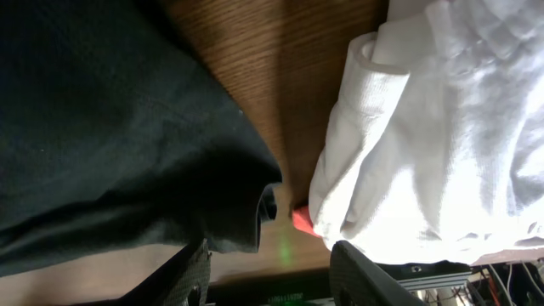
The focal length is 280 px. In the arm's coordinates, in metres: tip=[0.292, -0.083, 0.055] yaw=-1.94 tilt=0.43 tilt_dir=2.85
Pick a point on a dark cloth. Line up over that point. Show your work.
Dark cloth: pixel (138, 166)
Where the gripper would land: (265, 123)
Gap right in the picture ≈ -0.067 m
Gap up in the picture ≈ -0.020 m
Picture right, in the arm's axes = (cos(yaw), sin(yaw)) = (cos(-1.94), sin(-1.94)) = (-0.361, -0.933)
Picture up, in the arm's axes = (-sin(yaw), cos(yaw)) = (0.933, -0.361)
Move = gap right · picture right + gap up · picture up = -0.067 · (-0.361, -0.933) + (-0.020) · (0.933, -0.361) = (0.006, 0.070) m
New position = tip + move = (0.292, -0.083) + (0.006, 0.070) = (0.298, -0.013) m
Distance to move = √(0.006² + 0.070²) = 0.070 m
Lined up before the move (within 0.02 m)? 0.070 ≥ 0.02, so no
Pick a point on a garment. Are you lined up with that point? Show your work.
Garment: pixel (427, 187)
Where the gripper would land: (265, 123)
Gap right in the picture ≈ 0.061 m
Gap up in the picture ≈ 0.008 m (measured in the arm's xy plane; from this camera angle, the point appears below the landing spot)
Picture right, in the arm's axes = (cos(yaw), sin(yaw)) = (cos(-1.94), sin(-1.94)) = (-0.361, -0.933)
Picture up, in the arm's axes = (-sin(yaw), cos(yaw)) = (0.933, -0.361)
Move = gap right · picture right + gap up · picture up = 0.061 · (-0.361, -0.933) + 0.008 · (0.933, -0.361) = (-0.015, -0.060) m
New position = tip + move = (0.292, -0.083) + (-0.015, -0.060) = (0.277, -0.143) m
Distance to move = √((-0.015)² + (-0.060)²) = 0.062 m
Lined up (within 0.02 m)? 0.062 ≥ 0.02, so no
